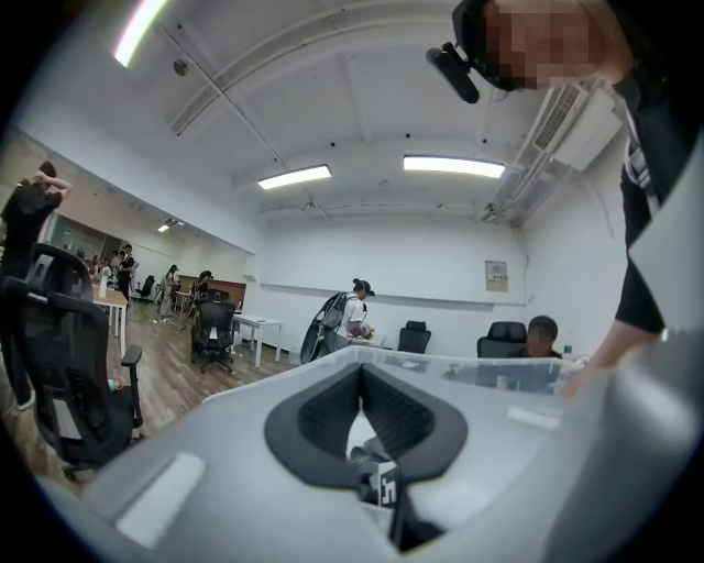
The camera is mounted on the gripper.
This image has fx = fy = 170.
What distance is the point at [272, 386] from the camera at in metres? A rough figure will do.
0.2

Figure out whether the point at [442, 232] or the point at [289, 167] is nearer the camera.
point at [289, 167]

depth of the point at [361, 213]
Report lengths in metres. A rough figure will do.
3.1

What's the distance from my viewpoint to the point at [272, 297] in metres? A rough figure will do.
3.4

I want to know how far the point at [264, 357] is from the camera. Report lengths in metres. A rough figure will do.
2.6

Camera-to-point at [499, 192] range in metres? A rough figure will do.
2.0

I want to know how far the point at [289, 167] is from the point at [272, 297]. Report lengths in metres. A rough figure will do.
2.6

